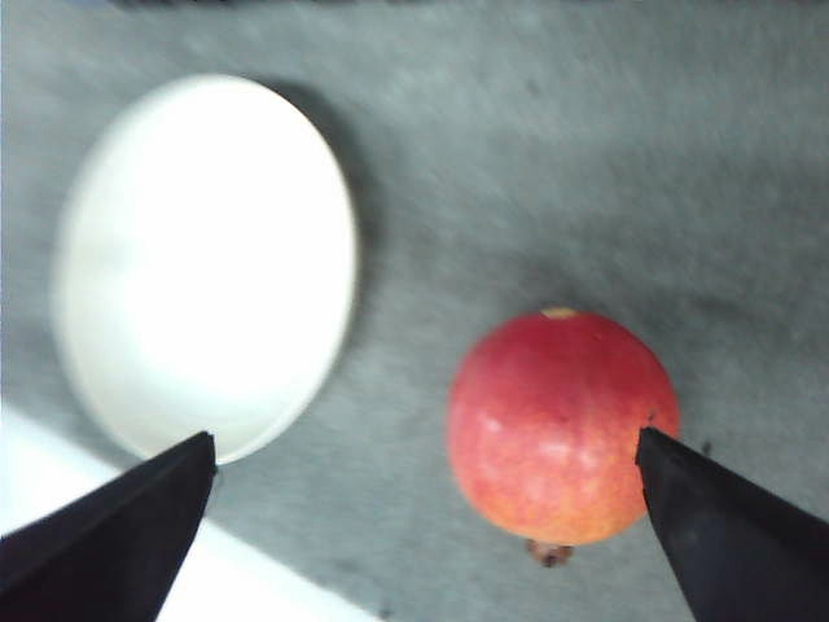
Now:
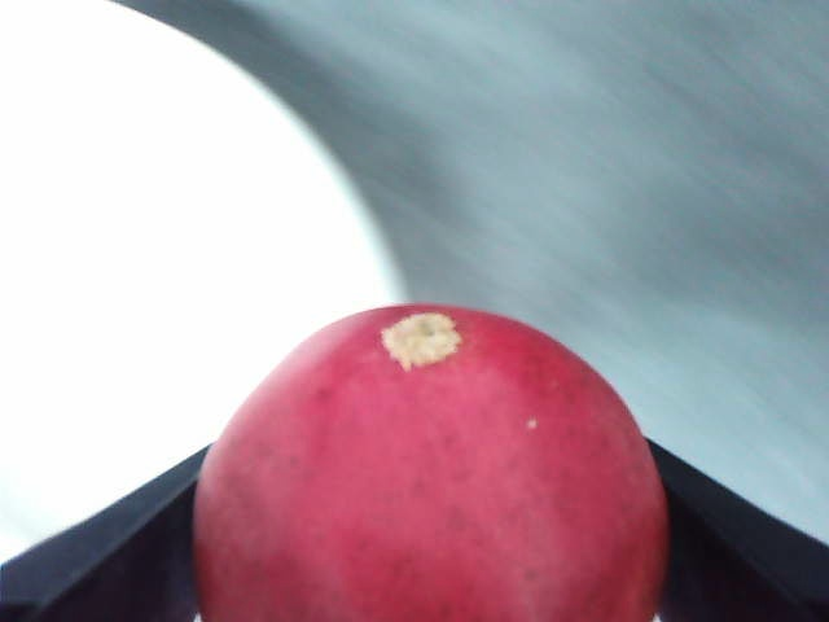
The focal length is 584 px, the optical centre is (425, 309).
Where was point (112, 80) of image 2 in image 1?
[211, 125]
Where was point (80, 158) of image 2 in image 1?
[191, 177]
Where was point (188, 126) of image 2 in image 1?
[248, 144]
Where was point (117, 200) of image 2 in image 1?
[208, 199]
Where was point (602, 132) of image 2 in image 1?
[473, 113]
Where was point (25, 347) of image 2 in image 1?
[142, 301]
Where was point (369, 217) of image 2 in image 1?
[347, 187]
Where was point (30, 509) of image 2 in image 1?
[124, 414]
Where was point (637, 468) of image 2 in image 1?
on the gripper
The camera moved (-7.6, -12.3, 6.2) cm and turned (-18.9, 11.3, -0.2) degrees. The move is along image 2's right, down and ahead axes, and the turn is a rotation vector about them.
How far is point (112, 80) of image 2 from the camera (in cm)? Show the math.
In image 1: (211, 125)
Lens distortion: small
Without the rotation = (211, 125) rotated by (18.9, -11.3, 0.2) degrees = (7, -163)
Parallax in y = -163 − 80 = -243 px
Pixels from centre = -163 − 309 = -472 px
Depth = (focal length × move down − pixels from centre × move ahead) / parallax = (584 × (-12.3) − (-472) × 6.2) / (-243) = (-7183.2 − (-2926.4)) / (-243) = -4256.8 / (-243) = 17.5 cm
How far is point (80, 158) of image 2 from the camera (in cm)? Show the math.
In image 1: (191, 177)
Lens distortion: small
Without the rotation = (191, 177) rotated by (18.9, -11.3, 0.2) degrees = (-8, -85)
Parallax in y = -85 − 158 = -243 px
Pixels from centre = -85 − 309 = -394 px
Depth = (focal length × move down − pixels from centre × move ahead) / parallax = (584 × (-12.3) − (-394) × 6.2) / (-243) = (-7183.2 − (-2442.8)) / (-243) = -4740.4 / (-243) = 19.5 cm
